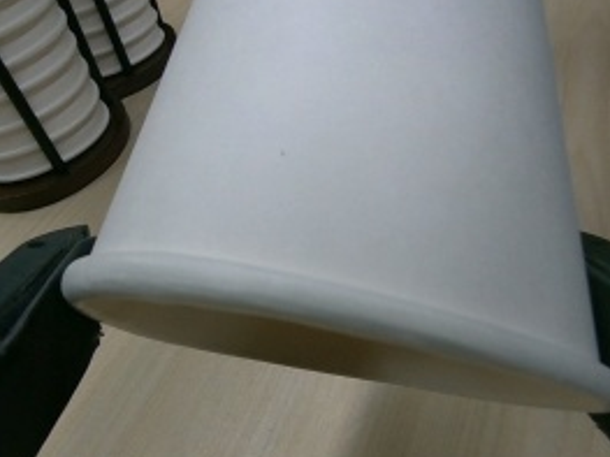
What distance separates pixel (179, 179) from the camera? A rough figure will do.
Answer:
around 2 inches
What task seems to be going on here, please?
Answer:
Gripping or handling a paper cup
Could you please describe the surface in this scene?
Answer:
It is a light surface with a wood-grain look.
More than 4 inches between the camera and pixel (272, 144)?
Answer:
no
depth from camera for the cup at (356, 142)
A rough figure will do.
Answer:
around 2 inches
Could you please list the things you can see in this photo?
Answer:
A white cup with a rolled rim, dark gripper fingers, and ribbed white objects in dark frames on a wooden-looking surface.
